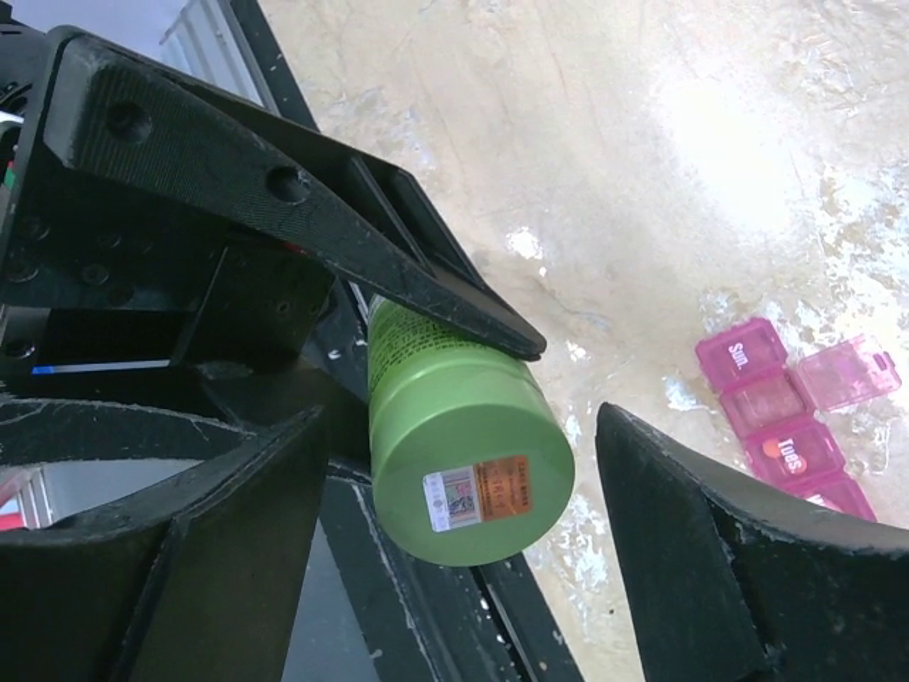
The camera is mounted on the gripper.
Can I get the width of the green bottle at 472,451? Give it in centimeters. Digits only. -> 4.8
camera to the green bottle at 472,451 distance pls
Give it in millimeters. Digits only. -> 129
